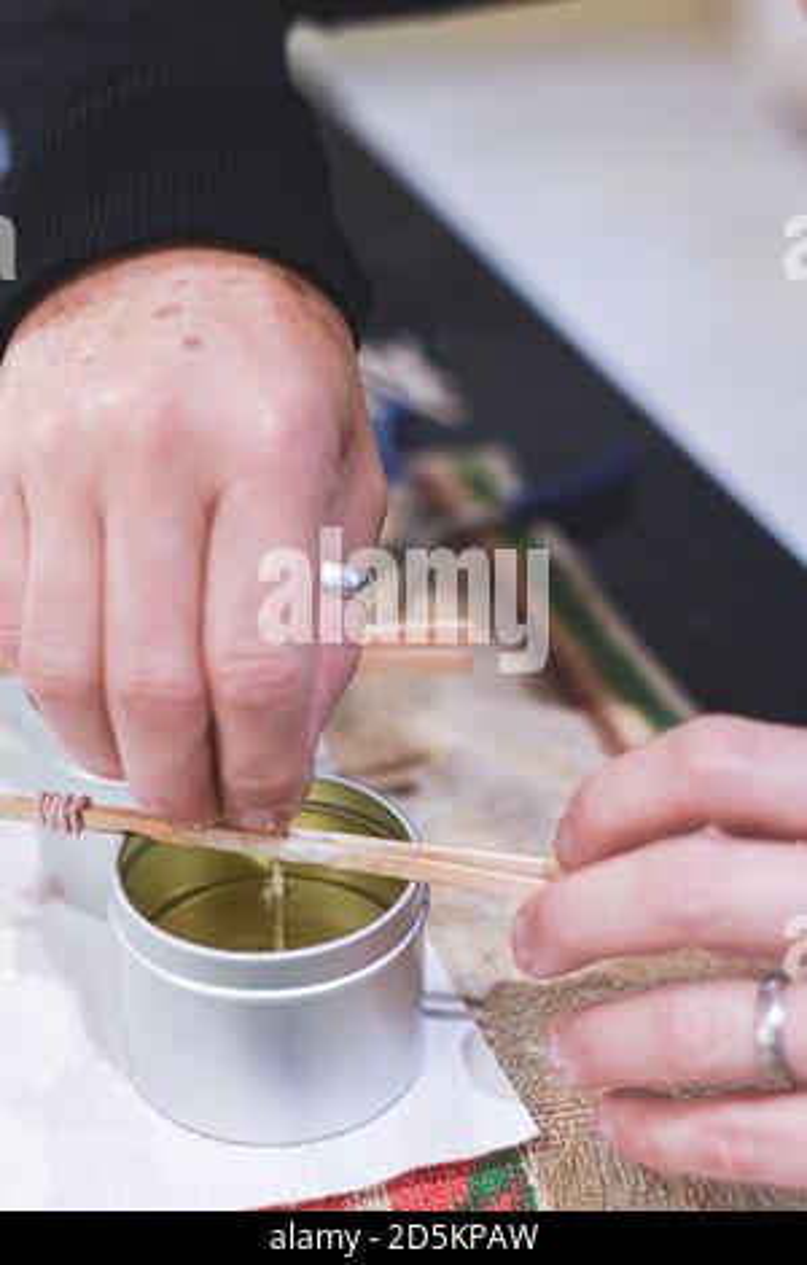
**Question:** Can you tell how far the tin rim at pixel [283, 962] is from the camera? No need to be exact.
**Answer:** 22 in

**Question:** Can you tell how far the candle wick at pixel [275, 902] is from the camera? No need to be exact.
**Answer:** 24 in

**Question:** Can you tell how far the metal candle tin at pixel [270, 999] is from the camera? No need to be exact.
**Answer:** 22 in

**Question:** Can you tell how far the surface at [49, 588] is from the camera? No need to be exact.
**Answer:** 21 in

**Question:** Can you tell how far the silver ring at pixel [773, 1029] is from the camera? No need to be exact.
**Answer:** 21 in

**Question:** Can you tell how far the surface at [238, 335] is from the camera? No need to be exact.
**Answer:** 22 in

